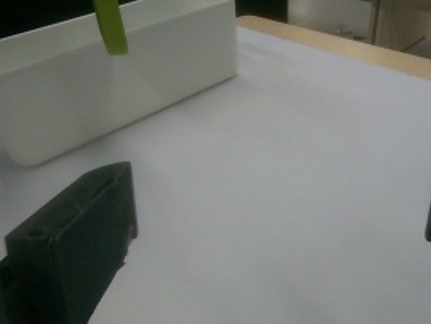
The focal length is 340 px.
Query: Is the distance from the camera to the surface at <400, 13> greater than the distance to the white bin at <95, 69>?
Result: yep
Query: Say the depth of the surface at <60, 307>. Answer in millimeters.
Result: around 64 millimeters
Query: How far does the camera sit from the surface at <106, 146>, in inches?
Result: around 13.8 inches
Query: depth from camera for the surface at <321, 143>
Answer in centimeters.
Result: around 30.4 centimeters
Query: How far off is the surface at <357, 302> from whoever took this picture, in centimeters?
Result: around 19.1 centimeters
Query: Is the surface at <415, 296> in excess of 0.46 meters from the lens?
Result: nope
